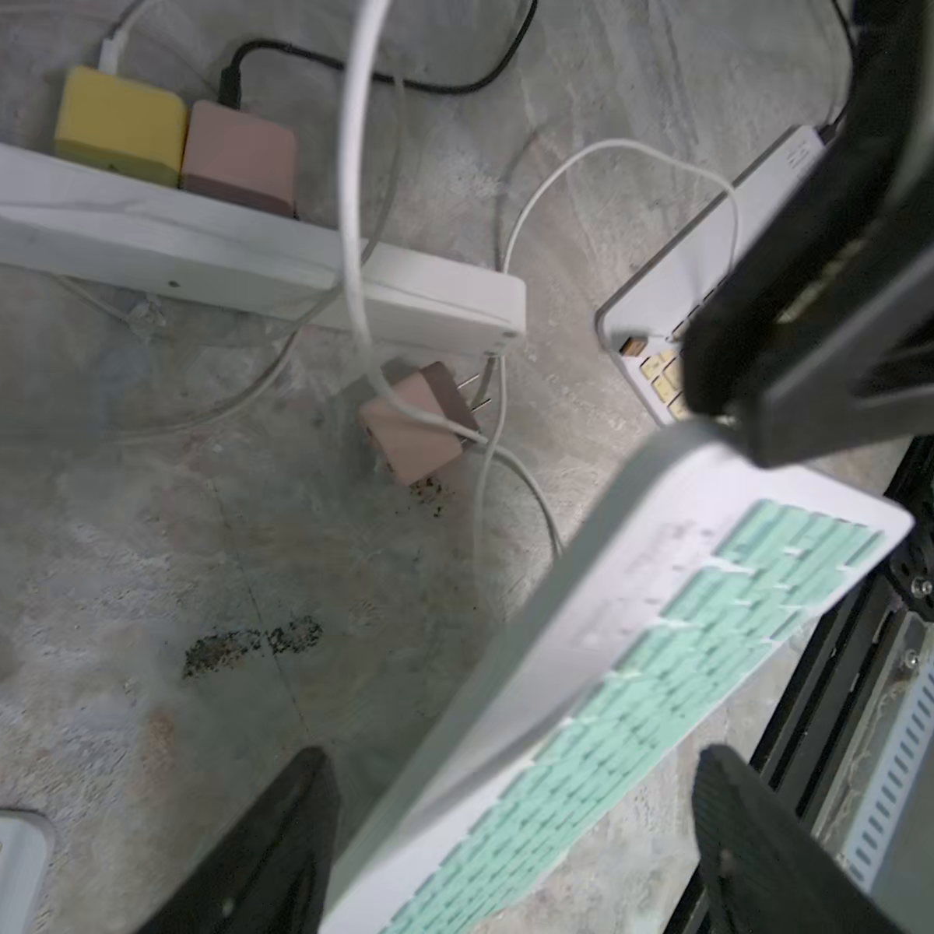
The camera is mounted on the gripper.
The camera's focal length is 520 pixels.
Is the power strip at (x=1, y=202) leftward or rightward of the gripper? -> Left for the power strip at (x=1, y=202).
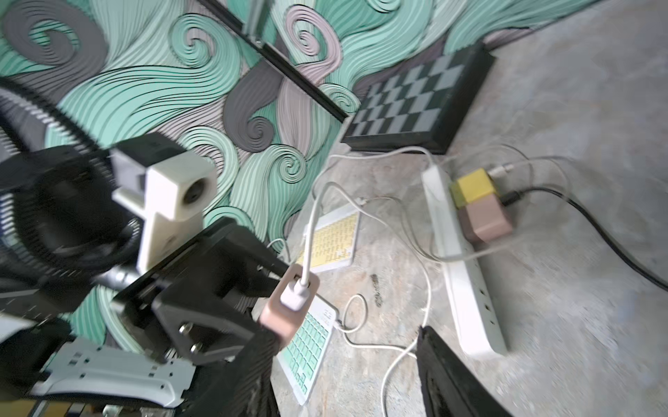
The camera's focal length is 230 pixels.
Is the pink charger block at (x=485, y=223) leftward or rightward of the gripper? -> Right for the pink charger block at (x=485, y=223).
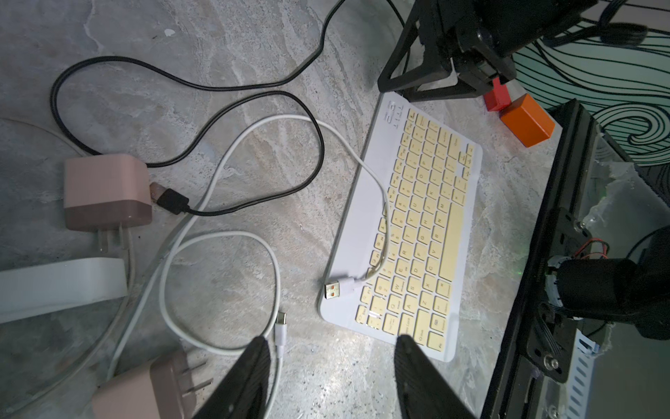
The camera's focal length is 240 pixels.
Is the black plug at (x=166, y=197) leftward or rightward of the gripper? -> Left for the black plug at (x=166, y=197).
